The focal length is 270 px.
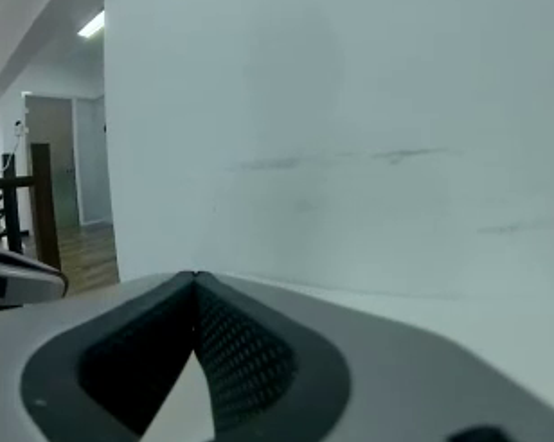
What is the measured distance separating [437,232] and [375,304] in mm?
175

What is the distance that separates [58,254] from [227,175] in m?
1.775

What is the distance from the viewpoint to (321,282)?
0.632 m

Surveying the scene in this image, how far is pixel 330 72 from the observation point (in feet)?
1.677

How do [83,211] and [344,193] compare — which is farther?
[83,211]

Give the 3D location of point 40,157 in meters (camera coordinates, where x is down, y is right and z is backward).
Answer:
(-0.360, -1.594, -1.359)

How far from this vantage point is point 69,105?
3038 millimetres

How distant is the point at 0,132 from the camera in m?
2.263

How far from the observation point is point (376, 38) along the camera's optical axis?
457mm

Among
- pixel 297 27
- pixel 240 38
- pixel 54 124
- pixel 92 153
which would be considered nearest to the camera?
pixel 297 27

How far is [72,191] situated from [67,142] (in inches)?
30.93

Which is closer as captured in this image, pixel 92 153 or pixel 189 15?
pixel 189 15

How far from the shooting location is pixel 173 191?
0.767 meters

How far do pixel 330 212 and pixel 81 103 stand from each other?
4322mm

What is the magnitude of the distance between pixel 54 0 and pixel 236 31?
4.528ft

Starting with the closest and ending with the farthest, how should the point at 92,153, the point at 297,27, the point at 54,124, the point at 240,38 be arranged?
the point at 297,27, the point at 240,38, the point at 54,124, the point at 92,153

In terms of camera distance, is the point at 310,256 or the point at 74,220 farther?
the point at 74,220

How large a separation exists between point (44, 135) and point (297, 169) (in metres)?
4.176

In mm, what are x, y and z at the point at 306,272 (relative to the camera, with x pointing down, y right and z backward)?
(114, 67, -642)

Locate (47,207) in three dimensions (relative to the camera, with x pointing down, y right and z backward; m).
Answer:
(-0.007, -1.575, -1.479)

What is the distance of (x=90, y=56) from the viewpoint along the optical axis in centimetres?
298.6

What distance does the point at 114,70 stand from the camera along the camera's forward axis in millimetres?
774

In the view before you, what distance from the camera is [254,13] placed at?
527 millimetres
